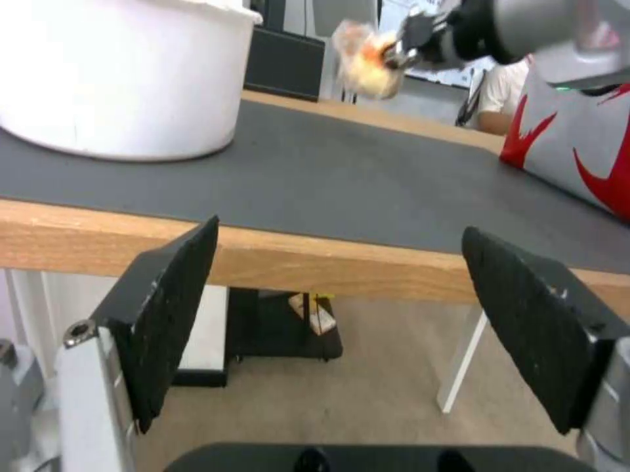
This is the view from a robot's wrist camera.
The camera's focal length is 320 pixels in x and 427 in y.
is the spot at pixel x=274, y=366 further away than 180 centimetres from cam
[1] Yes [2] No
[2]
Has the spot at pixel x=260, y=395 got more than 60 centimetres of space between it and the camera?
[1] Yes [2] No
[1]
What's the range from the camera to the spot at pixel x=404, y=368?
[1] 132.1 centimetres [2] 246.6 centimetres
[1]
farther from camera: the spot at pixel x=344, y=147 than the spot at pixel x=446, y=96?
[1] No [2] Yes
[1]
